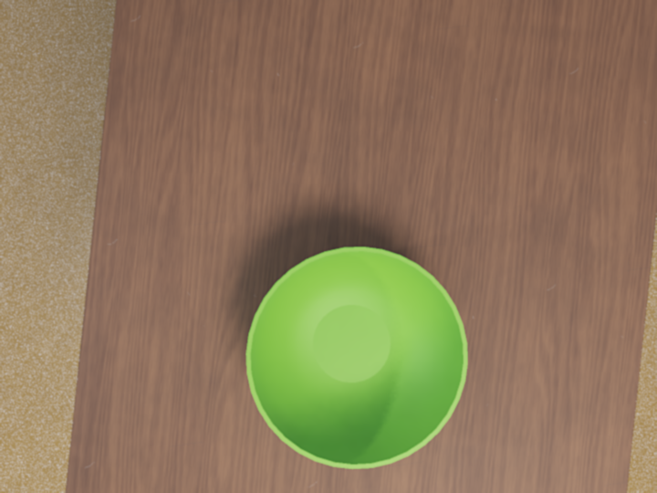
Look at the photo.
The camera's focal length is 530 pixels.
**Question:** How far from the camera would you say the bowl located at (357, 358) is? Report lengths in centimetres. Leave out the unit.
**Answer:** 47.5

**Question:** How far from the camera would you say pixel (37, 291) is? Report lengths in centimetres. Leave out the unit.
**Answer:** 134.4

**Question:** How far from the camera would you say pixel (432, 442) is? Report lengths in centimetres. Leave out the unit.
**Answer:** 48.2

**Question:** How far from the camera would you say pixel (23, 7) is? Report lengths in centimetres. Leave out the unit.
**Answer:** 133.8

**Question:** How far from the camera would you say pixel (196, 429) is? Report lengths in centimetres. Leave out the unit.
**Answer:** 47.4

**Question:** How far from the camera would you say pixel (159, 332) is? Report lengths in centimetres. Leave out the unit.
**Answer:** 47.2

